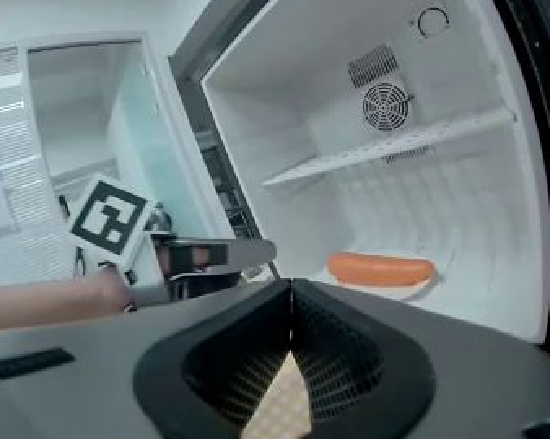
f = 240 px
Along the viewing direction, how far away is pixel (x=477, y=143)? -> 27.8 cm
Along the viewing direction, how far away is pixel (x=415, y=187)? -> 38.3 cm
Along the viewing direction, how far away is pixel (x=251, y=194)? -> 39.2 cm
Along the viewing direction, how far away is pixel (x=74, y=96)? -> 160.2 cm
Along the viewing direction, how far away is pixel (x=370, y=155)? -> 24.9 cm
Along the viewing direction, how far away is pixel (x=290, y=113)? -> 43.9 cm
